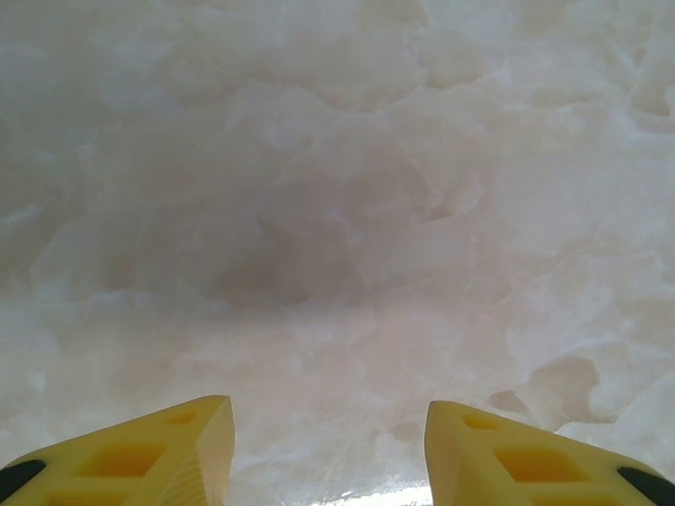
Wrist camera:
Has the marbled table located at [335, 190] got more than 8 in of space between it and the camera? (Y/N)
N
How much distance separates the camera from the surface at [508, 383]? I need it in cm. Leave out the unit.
15.2
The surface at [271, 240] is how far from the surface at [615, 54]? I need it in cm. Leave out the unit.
13.6
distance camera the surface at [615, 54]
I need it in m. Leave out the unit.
0.155
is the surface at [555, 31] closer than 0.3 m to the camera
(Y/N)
Y
